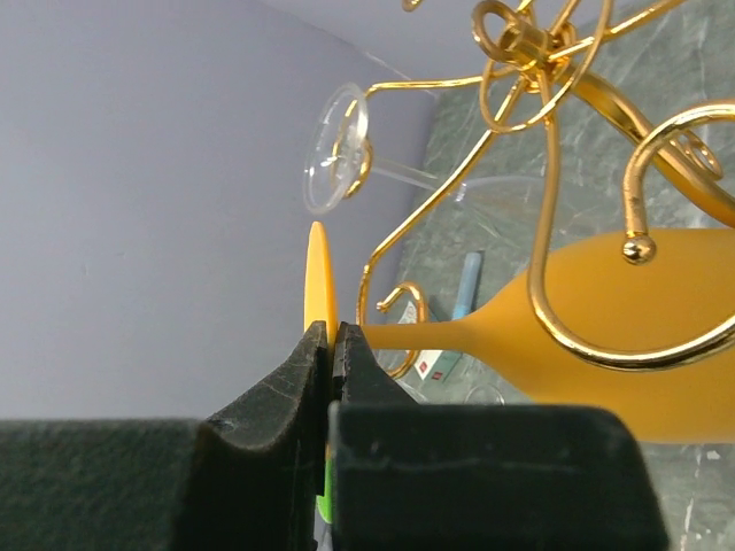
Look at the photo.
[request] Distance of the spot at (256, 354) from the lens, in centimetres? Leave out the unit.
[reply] 75.8
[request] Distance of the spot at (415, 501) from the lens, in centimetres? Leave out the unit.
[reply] 3.1
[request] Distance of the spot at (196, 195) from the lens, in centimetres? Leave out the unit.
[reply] 71.2
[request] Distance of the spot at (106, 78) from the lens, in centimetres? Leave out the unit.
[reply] 65.6
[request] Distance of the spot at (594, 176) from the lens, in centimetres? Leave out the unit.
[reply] 53.7
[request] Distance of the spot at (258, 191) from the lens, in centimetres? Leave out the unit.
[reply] 75.3
